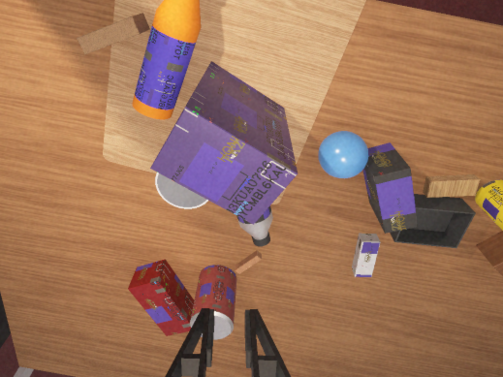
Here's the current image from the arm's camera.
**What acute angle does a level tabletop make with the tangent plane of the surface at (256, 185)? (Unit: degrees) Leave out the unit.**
0

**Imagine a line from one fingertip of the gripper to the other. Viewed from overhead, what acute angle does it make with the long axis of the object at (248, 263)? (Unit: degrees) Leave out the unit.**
47

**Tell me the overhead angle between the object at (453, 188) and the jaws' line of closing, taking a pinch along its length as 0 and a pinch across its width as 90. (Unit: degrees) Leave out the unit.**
6

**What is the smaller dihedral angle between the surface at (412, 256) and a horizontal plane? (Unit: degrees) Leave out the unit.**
0

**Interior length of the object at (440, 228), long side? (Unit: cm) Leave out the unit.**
9.2

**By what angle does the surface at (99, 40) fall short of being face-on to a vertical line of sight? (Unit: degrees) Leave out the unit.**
0

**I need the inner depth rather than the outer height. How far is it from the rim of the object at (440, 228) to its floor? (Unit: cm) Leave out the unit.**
3.6

